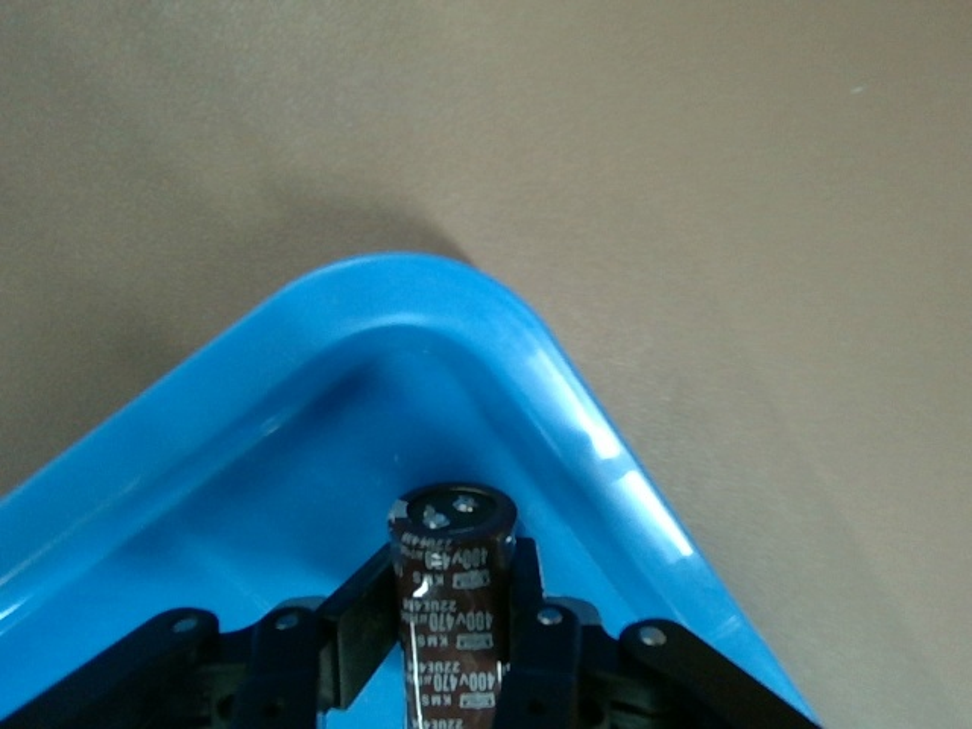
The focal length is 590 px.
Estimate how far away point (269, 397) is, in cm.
11.5
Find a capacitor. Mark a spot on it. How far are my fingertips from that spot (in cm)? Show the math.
Where the fingertips would meet: at (453, 593), depth ≈ 16.4 cm
Capacitor: at (450, 530), depth ≈ 13.0 cm
Ahead = object depth - fingertip depth = 13.0 - 16.4 = -3.4 cm
Right of the fingertips ≈ 0.1 cm
Down from the fingertips ≈ -2.7 cm
Straight-line distance = √(ahead² + right² + down²) = √((-3.4)² + 0.1² + (-2.7)²) = 4.3 cm
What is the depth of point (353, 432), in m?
0.144
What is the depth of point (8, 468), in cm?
13.8
